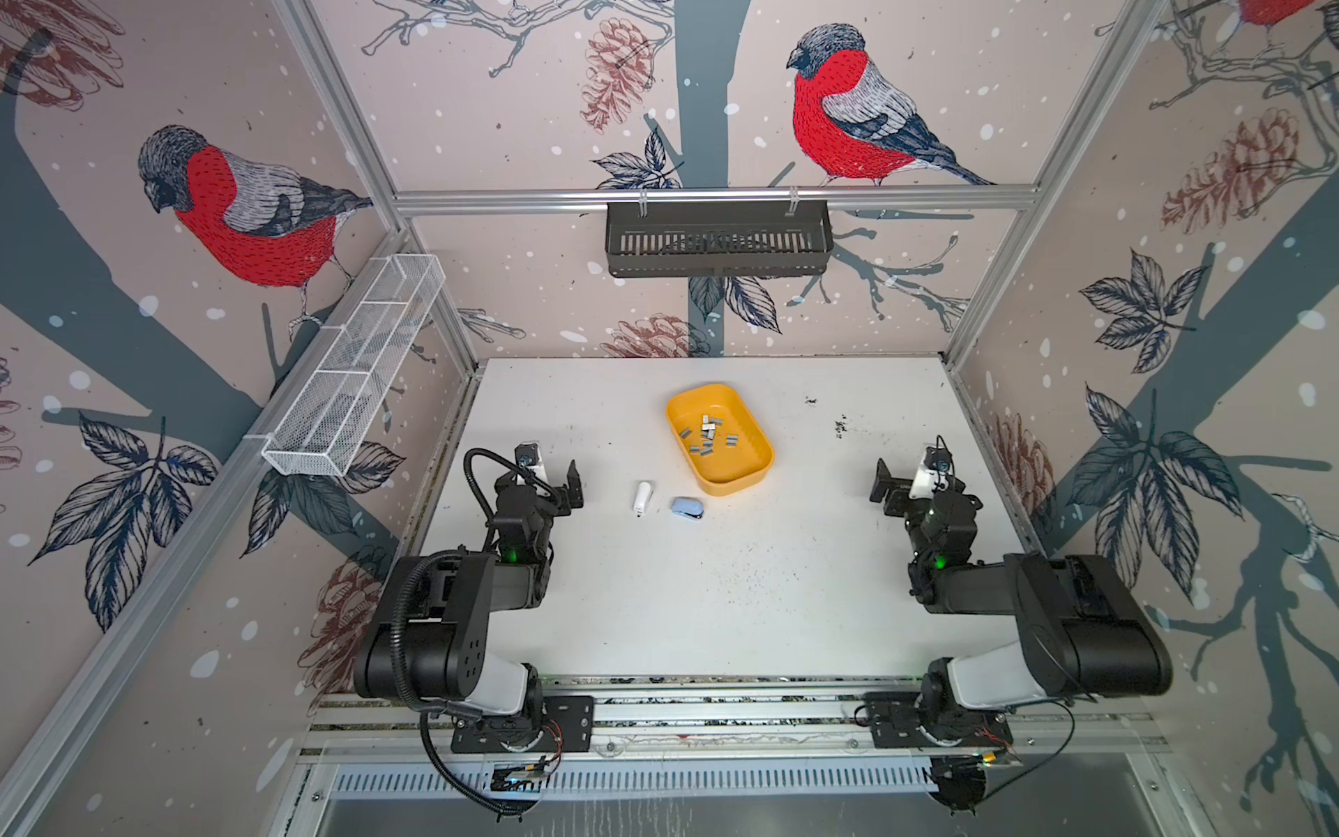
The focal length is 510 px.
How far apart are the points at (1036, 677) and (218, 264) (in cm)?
101.6
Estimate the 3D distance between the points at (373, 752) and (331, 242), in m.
0.783
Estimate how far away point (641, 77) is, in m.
0.821
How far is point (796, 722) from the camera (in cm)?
75.9
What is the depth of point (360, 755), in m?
0.740
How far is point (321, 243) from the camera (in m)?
0.803
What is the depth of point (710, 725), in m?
0.760
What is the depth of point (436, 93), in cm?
83.1
